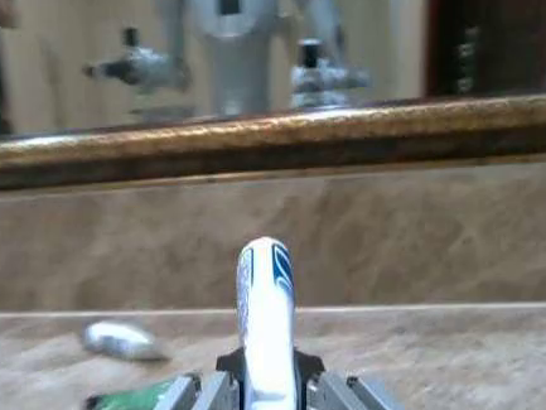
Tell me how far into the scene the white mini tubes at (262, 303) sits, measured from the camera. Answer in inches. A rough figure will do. 9 inches.
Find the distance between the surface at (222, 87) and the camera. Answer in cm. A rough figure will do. 126 centimeters.
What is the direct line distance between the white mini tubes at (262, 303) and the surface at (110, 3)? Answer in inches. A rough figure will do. 112 inches.
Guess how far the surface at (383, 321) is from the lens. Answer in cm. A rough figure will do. 47 centimeters.
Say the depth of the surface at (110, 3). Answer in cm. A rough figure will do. 266 centimeters.
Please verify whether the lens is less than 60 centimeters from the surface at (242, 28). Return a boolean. False
